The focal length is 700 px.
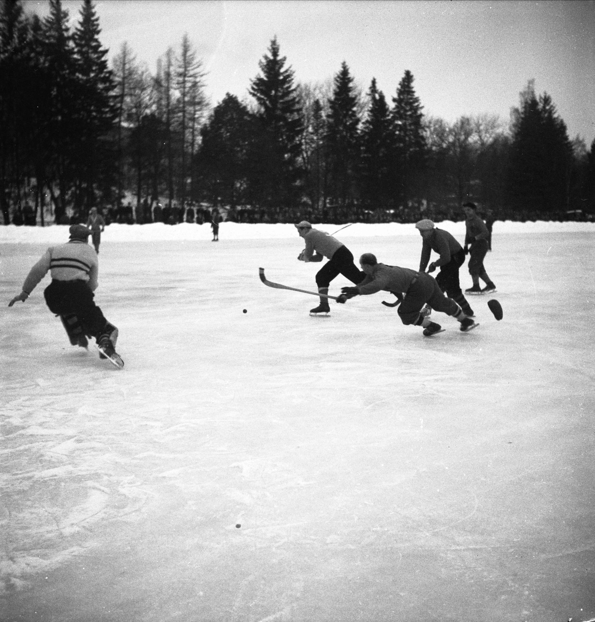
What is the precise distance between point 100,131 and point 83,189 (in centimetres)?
464

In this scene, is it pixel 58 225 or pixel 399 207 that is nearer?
pixel 58 225

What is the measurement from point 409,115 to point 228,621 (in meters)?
54.6

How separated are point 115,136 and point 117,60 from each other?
352 inches

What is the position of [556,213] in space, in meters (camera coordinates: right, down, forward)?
(16.38, -6.14, 44.06)

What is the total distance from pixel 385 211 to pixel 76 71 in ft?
75.9

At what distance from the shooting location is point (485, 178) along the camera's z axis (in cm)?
5844

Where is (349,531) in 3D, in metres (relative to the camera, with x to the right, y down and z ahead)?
(0.20, 0.86, 2.73)

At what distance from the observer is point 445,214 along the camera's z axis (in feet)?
146

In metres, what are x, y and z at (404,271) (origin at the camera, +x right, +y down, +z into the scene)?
(1.00, -0.37, 6.58)

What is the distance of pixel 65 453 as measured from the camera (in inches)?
142

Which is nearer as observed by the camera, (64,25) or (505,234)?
(64,25)

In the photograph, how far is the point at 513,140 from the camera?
165ft

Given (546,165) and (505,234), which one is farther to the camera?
(546,165)

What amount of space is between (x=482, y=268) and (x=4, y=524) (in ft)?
27.6

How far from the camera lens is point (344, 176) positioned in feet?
167

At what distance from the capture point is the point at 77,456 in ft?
11.7

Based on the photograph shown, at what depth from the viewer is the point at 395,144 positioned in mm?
51656

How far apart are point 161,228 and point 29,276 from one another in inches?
830

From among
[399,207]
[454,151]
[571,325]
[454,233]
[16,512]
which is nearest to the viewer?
[16,512]

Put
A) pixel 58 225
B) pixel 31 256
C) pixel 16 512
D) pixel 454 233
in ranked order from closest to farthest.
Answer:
pixel 16 512, pixel 31 256, pixel 58 225, pixel 454 233

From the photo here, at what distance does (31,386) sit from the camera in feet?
16.5

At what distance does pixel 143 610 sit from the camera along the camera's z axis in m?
2.20
